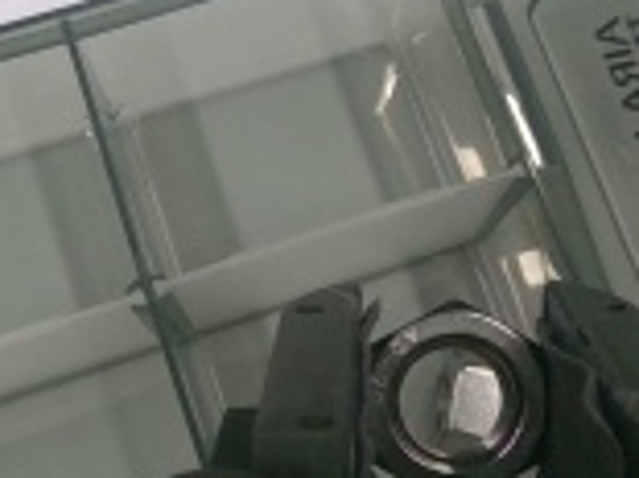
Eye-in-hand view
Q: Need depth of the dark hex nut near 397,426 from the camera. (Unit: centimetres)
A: Approximately 8.7 cm.
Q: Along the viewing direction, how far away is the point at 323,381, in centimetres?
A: Approximately 8.2 cm.
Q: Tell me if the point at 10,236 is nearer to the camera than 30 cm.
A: Yes.
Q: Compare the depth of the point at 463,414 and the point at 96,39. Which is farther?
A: The point at 96,39.
